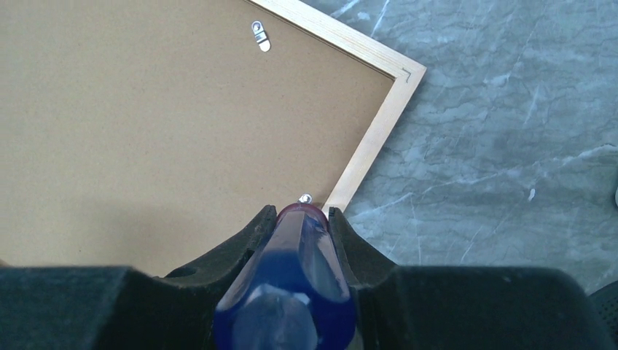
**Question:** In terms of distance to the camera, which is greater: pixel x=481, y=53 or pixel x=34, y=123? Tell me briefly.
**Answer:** Pixel x=34, y=123.

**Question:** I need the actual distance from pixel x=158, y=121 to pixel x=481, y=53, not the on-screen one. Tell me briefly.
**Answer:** About 9.7 inches apart.

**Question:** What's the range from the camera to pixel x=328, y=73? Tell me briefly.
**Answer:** The depth is 8.9 inches.

